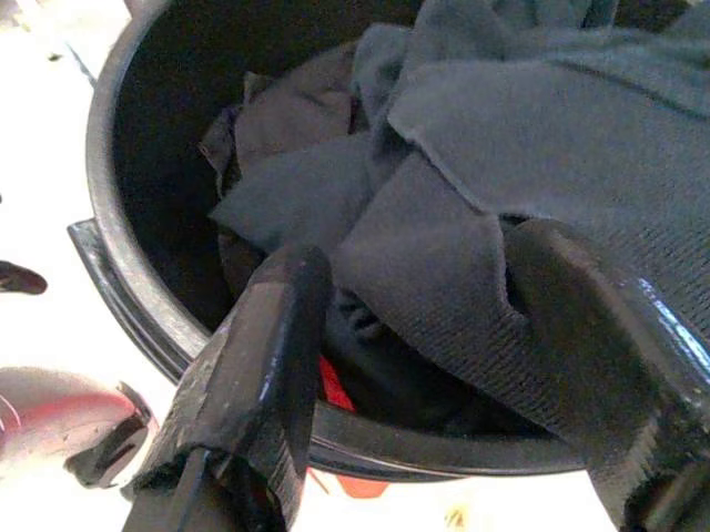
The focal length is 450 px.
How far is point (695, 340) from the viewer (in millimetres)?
61

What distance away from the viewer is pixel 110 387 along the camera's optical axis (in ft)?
1.69

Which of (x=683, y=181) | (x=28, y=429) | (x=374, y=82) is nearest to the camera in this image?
(x=683, y=181)

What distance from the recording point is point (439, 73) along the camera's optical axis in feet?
0.56

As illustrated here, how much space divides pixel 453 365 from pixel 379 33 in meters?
0.19

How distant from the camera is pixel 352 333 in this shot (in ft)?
0.49

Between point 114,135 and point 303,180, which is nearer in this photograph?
point 114,135

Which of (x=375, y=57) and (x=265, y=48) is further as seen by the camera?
(x=265, y=48)

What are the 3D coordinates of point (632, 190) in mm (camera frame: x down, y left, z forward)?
(-20, -77, 124)

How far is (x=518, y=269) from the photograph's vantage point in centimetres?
9.9

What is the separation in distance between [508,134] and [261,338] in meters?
0.11

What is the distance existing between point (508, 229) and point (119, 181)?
0.15 metres

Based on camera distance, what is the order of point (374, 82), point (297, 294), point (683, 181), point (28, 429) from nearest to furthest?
1. point (297, 294)
2. point (683, 181)
3. point (374, 82)
4. point (28, 429)

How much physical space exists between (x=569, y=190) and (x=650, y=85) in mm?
47

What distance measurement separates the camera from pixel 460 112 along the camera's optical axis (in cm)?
15.2

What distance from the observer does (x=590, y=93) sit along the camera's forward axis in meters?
0.14

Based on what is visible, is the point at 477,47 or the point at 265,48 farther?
the point at 265,48

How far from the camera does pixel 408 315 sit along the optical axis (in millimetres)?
114

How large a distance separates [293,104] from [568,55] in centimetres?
17.8

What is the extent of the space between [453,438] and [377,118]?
0.455 ft

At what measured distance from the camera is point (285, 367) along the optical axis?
0.06 m

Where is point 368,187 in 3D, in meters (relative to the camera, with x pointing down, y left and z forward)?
(-0.035, -0.006, 0.211)

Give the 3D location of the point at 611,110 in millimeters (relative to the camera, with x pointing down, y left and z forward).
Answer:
(-47, -79, 137)
